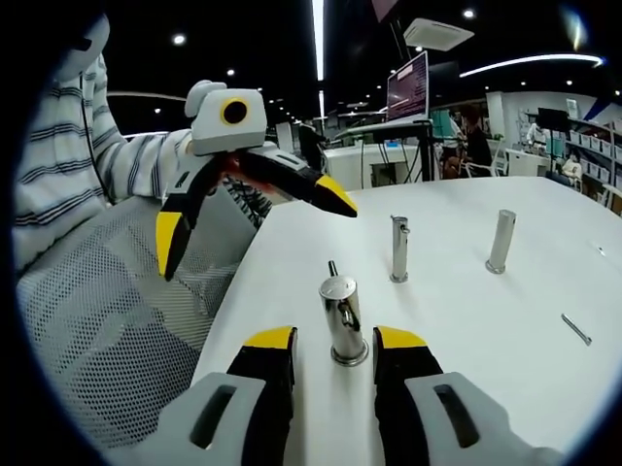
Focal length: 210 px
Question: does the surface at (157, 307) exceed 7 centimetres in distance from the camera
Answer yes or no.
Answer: Yes.

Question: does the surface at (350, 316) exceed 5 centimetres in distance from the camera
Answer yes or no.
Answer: Yes.

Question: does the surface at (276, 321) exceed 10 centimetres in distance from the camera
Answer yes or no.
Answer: Yes.

